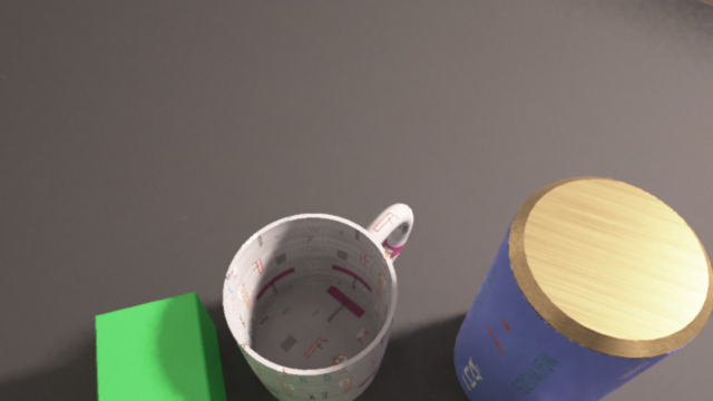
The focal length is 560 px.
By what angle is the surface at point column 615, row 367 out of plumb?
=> Roughly 0°
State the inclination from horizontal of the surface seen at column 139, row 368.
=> Roughly 0°
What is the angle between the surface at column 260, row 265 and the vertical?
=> Roughly 1°
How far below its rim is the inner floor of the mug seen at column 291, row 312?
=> Roughly 2.6 in
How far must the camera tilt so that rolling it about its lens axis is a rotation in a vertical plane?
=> Roughly 57°
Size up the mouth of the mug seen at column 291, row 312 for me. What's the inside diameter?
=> Roughly 2.6 in
